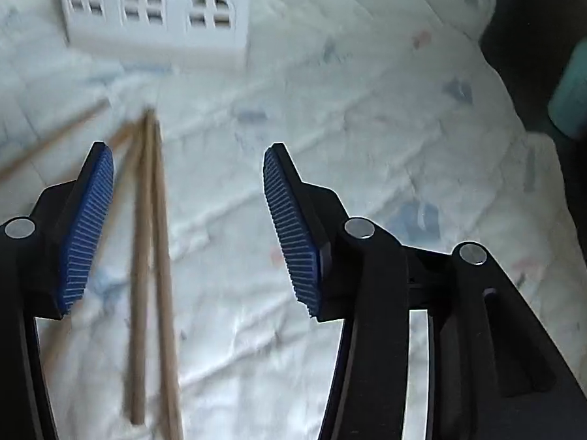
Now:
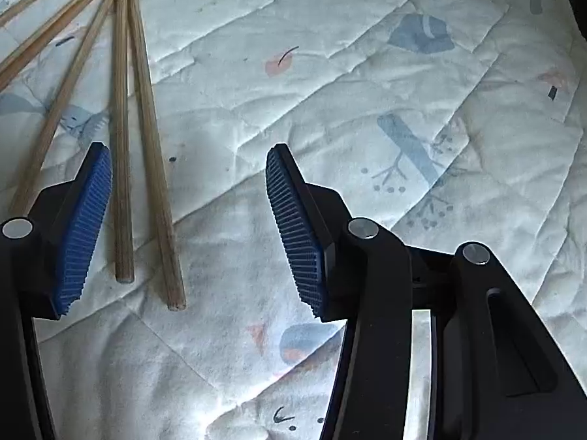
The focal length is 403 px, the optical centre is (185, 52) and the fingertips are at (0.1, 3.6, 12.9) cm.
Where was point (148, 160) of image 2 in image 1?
[162, 329]
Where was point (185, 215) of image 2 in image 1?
[189, 382]
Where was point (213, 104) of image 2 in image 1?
[222, 286]
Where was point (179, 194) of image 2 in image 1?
[185, 365]
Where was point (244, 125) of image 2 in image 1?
[245, 310]
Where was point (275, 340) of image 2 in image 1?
out of view
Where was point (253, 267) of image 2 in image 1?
[238, 425]
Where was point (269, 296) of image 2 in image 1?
out of view
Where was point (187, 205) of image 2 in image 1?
[191, 373]
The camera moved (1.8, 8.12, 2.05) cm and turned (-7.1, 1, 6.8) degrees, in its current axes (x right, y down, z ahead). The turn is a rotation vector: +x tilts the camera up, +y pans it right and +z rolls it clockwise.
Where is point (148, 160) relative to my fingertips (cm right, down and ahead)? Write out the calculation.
Same point in image 1: (162, 329)
Lens distortion: too large to triangulate
Depth by eye ≈ 17.3 cm
Right of the camera ≈ -1.6 cm
Down from the camera ≈ 4.8 cm
Offset = (right, down, depth) - fingertips = (-1.6, 4.8, 17.3) - (0.1, 3.6, 12.9) = (-1.7, 1.2, 4.4) cm
If I closed now, would that point be between the fingertips? no
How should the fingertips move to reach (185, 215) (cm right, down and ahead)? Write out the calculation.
Same point in image 1: (189, 382)
Lens distortion: too large to triangulate
Depth by eye ≈ 15.4 cm
Right of the camera ≈ 0.0 cm
Down from the camera ≈ 6.6 cm
Offset = (right, down, depth) - fingertips = (0.0, 6.6, 15.4) - (0.1, 3.6, 12.9) = (-0.1, 3.0, 2.5) cm
If I closed now, would that point be between the fingertips? no
